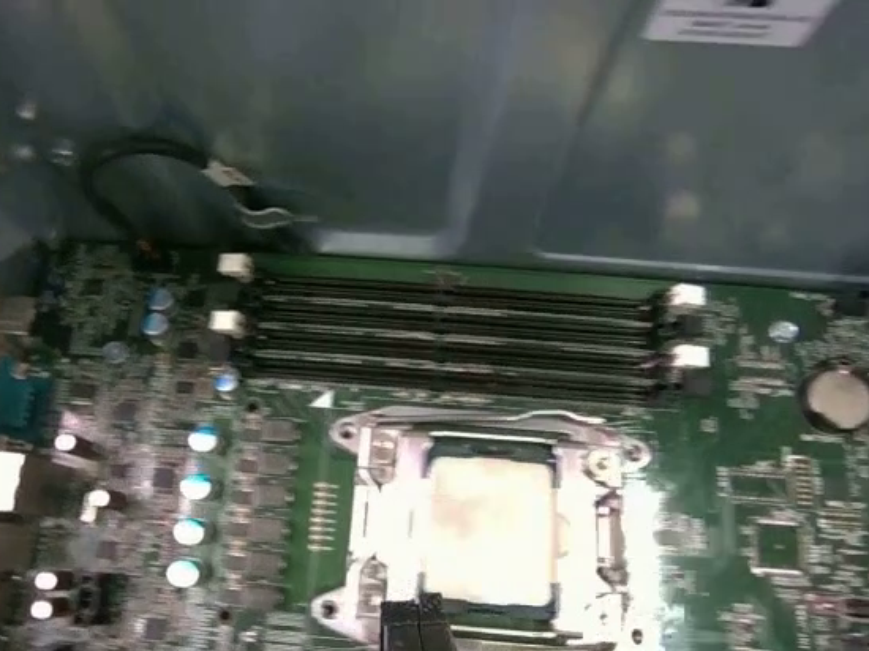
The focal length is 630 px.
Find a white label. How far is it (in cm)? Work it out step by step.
Location: (782, 24)
Edge pixels: (648, 23), (820, 23)
Apparent size = 820 − 648 = 172 px
Actual size ≈ 3.1 cm
Depth = focal length × actual size / apparent size = 630 × 3.1 / 172 = 11.4 cm
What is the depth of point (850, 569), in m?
0.194
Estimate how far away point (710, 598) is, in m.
0.192
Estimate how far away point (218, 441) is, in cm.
20.1
